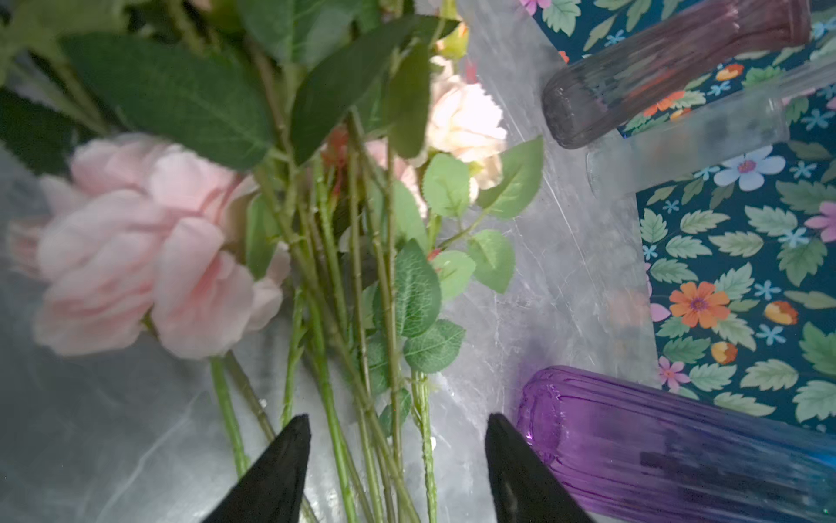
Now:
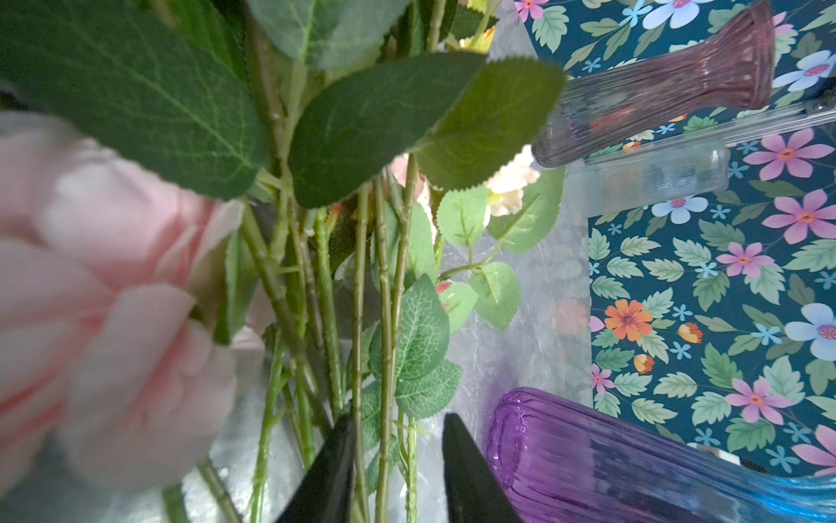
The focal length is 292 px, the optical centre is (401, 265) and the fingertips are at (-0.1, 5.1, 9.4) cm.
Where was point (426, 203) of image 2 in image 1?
[412, 182]
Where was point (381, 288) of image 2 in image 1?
[374, 251]
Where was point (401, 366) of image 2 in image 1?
[402, 322]
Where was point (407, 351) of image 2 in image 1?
[405, 308]
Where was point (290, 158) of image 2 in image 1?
[290, 136]
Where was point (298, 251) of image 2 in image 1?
[306, 224]
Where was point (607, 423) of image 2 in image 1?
[659, 399]
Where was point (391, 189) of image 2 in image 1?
[373, 168]
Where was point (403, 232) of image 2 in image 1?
[388, 203]
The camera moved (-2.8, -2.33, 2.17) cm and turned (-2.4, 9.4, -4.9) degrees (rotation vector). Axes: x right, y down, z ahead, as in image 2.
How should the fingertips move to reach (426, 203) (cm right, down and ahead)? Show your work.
In image 1: (412, 182)
Lens distortion: small
Without the rotation = (412, 182) rotated by (2.4, -9.4, 4.9) degrees = (372, 167)
Parallax in x = 372 - 426 = -54 px
Pixels from centre = 372 - 401 = -29 px
Depth = (focal length * move right - pixels from centre * move ahead) / parallax = (292 * (-2.8) - (-29) * 2.17) / (-54) = (-817.6 - (-62.93)) / (-54) = -754.67 / (-54) = 14.0 cm
Right of the camera: about 1.2 cm
Down from the camera: about -2.8 cm
From the fingertips = (right, down, depth) - fingertips = (1.2, -2.8, 14.0) - (-0.1, 5.1, 9.4) = (1.3, -7.9, 4.6) cm
Between the fingers? no
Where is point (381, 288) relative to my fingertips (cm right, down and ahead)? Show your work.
In image 1: (374, 251)
Lens distortion: small
Without the rotation = (374, 251) rotated by (2.4, -9.4, 4.9) degrees = (326, 234)
Parallax in x = 326 - 381 = -55 px
Pixels from centre = 326 - 401 = -75 px
Depth = (focal length * move right - pixels from centre * move ahead) / parallax = (292 * (-2.8) - (-75) * 2.17) / (-55) = (-817.6 - (-162.75)) / (-55) = -654.85 / (-55) = 11.9 cm
Right of the camera = (x - centre x) * depth / focal length = (381 - 401) * 11.9 / 292 = -0.8 cm
Down from the camera = (y - centre y) * depth / focal length = (288 - 265) * 11.9 / 292 = 0.9 cm
From the fingertips = (right, down, depth) - fingertips = (-0.8, 0.9, 11.9) - (-0.1, 5.1, 9.4) = (-0.7, -4.2, 2.5) cm
Between the fingers? no
